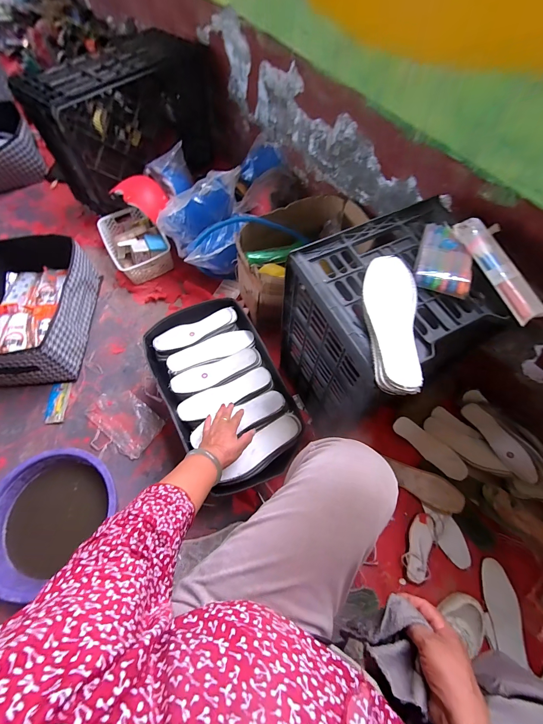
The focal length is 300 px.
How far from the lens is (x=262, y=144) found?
3.473 ft

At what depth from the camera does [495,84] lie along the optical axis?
495 mm

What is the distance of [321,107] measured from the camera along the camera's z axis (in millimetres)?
827

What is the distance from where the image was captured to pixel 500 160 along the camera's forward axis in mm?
550

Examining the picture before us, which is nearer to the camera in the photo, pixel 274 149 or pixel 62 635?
pixel 62 635

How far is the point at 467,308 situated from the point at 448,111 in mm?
402

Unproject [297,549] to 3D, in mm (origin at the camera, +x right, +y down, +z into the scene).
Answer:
(29, 212, 338)

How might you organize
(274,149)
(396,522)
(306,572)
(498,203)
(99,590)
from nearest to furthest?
(99,590) < (306,572) < (498,203) < (396,522) < (274,149)

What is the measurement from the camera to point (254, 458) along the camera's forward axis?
0.645 m

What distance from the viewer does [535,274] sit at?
606 mm

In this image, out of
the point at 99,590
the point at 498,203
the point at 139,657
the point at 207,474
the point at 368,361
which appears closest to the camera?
the point at 139,657

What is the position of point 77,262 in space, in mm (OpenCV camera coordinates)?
(-600, -310, 924)

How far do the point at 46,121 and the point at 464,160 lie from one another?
1192 millimetres

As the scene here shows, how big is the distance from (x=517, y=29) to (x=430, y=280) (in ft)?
1.235

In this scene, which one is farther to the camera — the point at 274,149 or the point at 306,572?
the point at 274,149

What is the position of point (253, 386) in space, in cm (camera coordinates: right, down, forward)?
(-4.6, 6.1, 74.4)

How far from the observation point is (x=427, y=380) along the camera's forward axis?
859mm

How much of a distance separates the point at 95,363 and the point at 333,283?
810 millimetres

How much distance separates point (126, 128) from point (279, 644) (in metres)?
1.447

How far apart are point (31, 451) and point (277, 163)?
47.32 inches

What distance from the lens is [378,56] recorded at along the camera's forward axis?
62.3 centimetres

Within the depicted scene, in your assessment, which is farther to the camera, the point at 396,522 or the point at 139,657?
the point at 396,522

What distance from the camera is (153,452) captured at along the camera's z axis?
0.820 metres
